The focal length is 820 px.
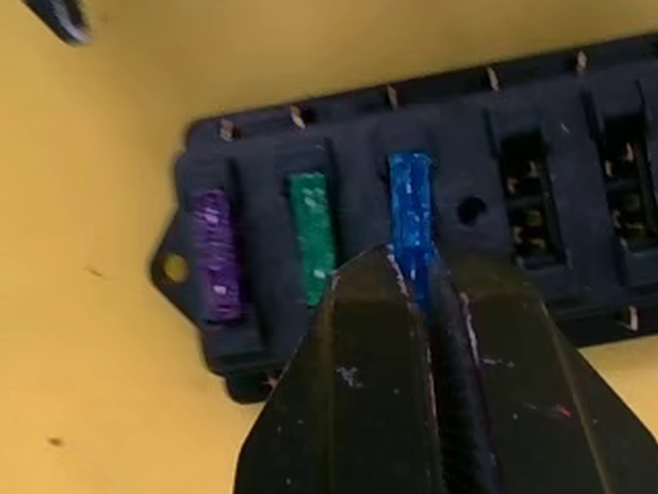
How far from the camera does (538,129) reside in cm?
12.2

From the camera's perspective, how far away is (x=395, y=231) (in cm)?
10.5

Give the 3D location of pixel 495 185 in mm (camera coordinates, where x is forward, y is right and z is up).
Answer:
(122, 25, 9)

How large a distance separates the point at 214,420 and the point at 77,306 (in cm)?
3.0

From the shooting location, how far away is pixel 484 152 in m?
0.123

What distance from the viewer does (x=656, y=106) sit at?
0.121 metres

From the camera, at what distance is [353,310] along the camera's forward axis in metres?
0.077

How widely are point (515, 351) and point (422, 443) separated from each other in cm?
1.3

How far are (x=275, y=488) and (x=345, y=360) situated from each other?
0.013 metres

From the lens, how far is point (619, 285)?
0.400 ft

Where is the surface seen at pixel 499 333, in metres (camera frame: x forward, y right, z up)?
(0.073, 0.015, -0.008)

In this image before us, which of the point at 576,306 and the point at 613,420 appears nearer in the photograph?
the point at 613,420

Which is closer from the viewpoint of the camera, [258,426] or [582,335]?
[258,426]

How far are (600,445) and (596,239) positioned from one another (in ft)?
0.201

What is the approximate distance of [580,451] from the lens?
6.4 centimetres

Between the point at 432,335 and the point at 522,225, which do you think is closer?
the point at 432,335

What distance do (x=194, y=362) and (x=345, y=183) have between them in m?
0.040

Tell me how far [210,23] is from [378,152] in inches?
1.55

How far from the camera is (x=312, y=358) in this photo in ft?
0.250

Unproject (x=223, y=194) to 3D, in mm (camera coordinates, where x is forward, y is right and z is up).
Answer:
(125, -16, 8)

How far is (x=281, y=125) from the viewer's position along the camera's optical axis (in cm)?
13.2
